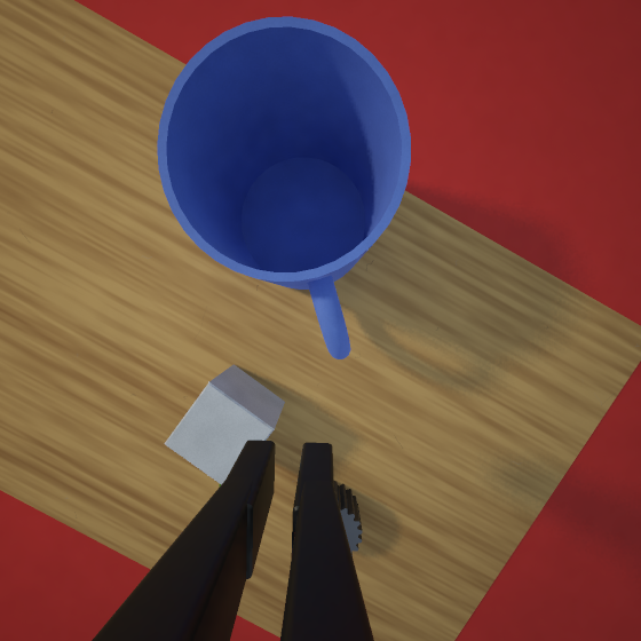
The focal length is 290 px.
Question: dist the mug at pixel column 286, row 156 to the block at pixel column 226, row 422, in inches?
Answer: 6.0

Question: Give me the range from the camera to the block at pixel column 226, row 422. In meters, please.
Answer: 0.149

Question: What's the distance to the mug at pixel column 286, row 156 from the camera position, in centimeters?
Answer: 17.0

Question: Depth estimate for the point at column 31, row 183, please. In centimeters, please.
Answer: 18.2

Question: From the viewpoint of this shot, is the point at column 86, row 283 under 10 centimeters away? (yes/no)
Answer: No

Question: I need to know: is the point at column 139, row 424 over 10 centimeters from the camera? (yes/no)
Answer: Yes

